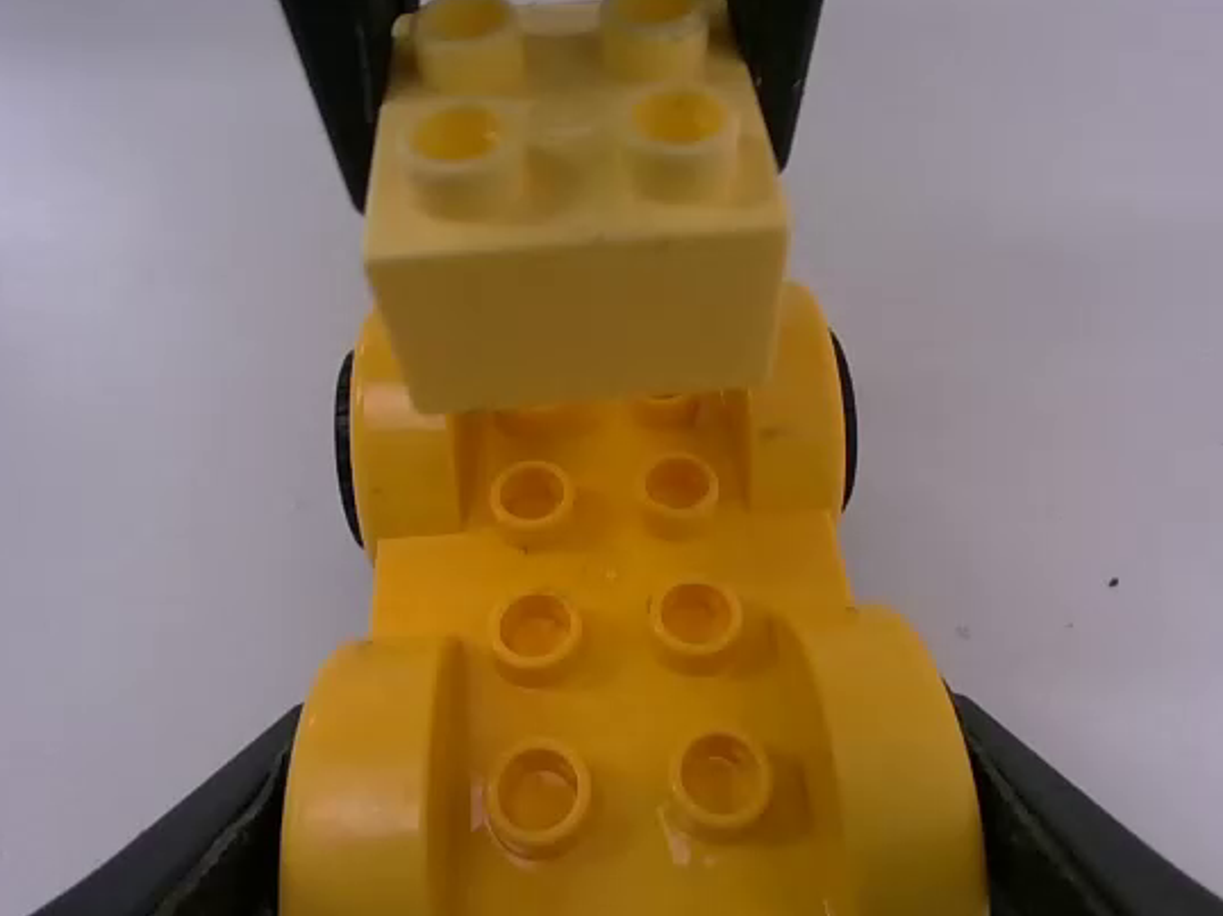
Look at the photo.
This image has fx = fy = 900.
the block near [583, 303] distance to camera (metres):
0.072
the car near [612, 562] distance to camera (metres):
0.098
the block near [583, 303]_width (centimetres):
3.2
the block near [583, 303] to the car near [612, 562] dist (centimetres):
3.6
